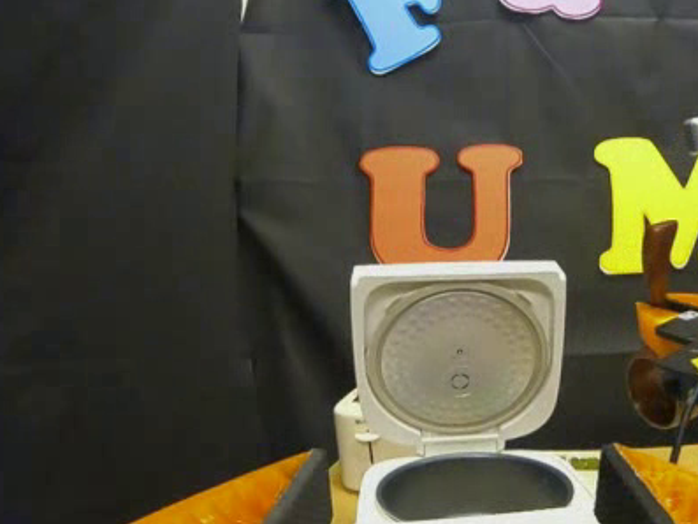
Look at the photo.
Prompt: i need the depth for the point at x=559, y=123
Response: 0.966 m

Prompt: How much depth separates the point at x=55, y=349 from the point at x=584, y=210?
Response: 0.195 m

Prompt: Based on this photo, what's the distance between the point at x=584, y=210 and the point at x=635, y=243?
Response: 0.121 m

